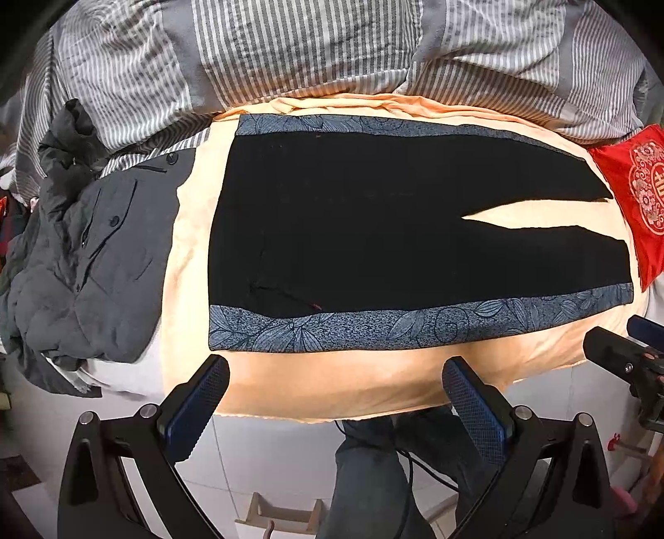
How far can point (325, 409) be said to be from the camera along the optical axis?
0.31 meters

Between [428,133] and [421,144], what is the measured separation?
0.04 meters

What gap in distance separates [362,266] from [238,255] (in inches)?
5.67

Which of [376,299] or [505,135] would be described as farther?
[505,135]

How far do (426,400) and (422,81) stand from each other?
0.53m

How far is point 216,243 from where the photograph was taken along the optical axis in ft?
0.95

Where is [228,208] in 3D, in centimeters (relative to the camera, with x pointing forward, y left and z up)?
(30.2, 13.6, 9.2)

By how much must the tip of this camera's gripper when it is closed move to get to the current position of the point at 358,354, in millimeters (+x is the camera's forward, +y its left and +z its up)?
(162, -28, -52)

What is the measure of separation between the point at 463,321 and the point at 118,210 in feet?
1.91

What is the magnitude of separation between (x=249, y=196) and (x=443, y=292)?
0.877 ft

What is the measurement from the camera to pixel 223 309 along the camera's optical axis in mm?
269

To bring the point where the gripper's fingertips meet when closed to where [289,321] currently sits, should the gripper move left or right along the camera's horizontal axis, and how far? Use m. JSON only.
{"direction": "left", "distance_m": 0.048}

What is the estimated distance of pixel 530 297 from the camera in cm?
27.9

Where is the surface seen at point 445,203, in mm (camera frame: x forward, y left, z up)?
(321, -153, 105)

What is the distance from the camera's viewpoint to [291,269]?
0.28 metres

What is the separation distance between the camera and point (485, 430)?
0.216ft

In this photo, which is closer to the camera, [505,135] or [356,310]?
[356,310]

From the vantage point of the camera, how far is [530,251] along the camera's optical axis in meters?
0.29

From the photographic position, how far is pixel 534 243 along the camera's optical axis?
29.8 cm

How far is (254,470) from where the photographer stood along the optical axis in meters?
0.70

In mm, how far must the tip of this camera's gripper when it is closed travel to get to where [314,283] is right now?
154

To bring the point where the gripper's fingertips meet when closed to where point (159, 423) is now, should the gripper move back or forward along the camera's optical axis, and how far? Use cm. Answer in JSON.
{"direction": "back", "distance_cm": 7.1}

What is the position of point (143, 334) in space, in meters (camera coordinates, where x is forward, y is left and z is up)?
(0.287, 0.273, -0.078)

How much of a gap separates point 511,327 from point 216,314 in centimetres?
36.4
